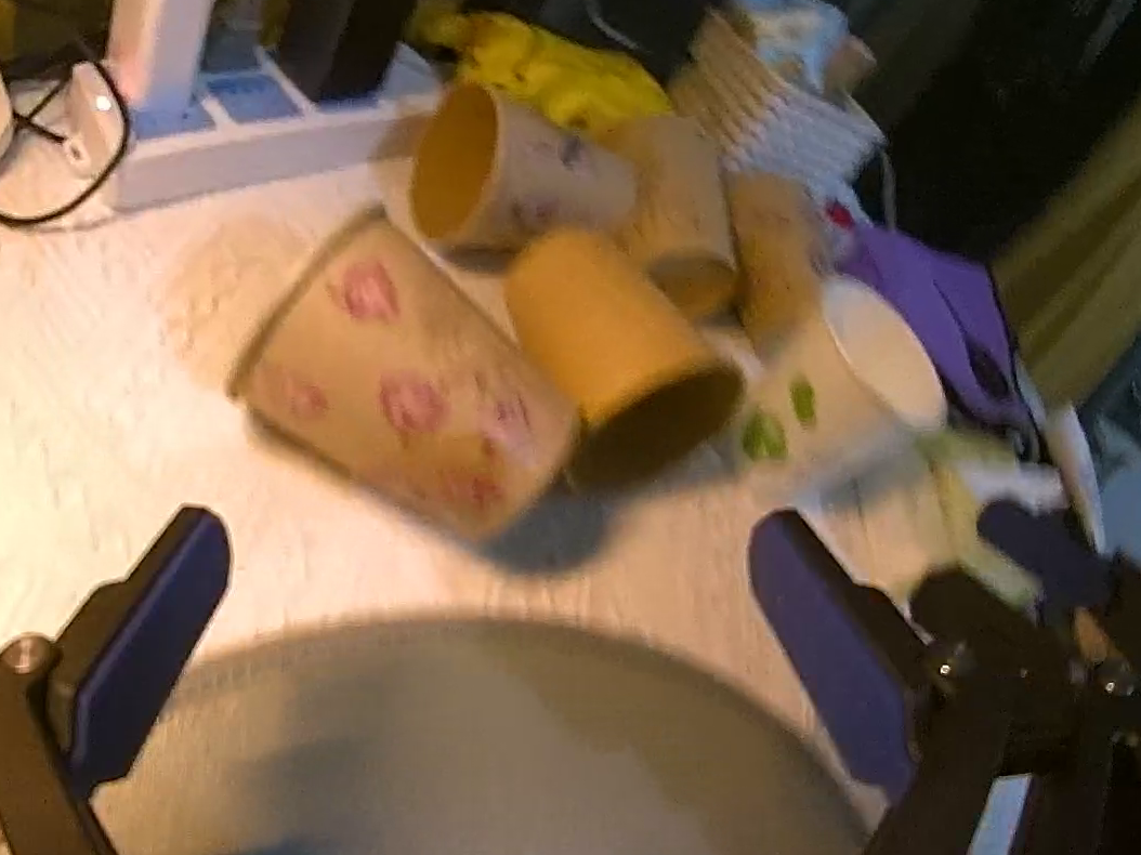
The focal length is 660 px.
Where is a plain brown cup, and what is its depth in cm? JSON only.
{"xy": [625, 362], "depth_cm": 20.3}
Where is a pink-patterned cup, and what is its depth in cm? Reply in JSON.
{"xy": [408, 389], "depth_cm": 16.3}
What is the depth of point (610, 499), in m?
0.24
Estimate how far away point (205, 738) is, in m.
0.13
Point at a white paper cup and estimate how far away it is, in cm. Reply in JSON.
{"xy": [847, 378], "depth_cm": 21.3}
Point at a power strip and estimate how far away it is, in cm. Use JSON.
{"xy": [273, 129], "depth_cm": 25.5}
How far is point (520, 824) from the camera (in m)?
0.15
